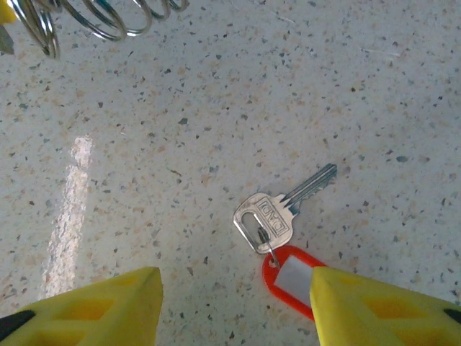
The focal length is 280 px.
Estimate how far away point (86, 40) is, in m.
0.140
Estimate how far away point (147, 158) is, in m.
0.127
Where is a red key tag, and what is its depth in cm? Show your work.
Pixel: (289, 282)
Opposite edges: (282, 300), (310, 255)
Size in the image = √((310 − 282)² + (300 − 255)²) = 53 px
Real size ≈ 2.2 cm
Depth = focal length × real size / size in the image = 280 × 2.2 / 53 = 11.6 cm
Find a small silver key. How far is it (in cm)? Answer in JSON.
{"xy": [274, 213], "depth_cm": 12.5}
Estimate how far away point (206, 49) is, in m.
0.142
